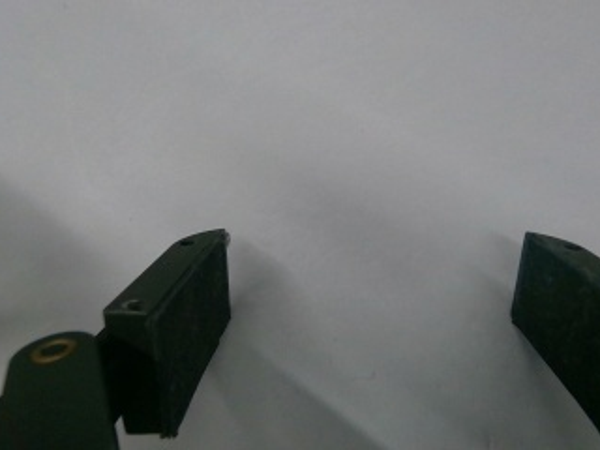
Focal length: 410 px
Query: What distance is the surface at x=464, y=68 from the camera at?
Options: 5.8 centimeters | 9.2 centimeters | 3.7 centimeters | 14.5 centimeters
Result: 14.5 centimeters
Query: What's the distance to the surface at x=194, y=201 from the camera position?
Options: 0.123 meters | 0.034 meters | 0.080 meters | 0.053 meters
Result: 0.123 meters
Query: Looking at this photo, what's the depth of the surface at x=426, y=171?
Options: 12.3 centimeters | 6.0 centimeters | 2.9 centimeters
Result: 12.3 centimeters
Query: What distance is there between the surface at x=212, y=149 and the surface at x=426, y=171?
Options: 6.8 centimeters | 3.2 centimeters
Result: 6.8 centimeters
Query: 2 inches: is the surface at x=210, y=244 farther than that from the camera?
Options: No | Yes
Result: Yes
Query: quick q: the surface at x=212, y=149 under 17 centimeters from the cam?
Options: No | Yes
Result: Yes
